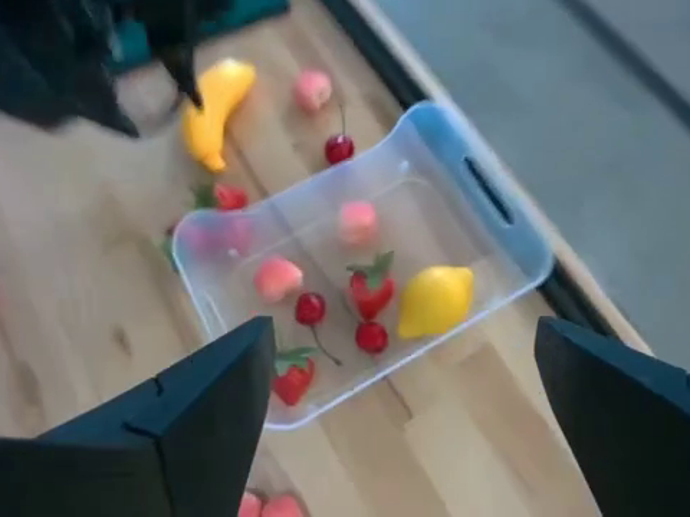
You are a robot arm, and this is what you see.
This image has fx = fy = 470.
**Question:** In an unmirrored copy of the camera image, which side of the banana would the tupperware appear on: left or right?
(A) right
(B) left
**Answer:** A

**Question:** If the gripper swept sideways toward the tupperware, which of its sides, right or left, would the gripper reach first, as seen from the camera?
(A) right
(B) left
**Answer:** B

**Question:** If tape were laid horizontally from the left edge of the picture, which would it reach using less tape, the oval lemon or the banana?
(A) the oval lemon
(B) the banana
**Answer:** B

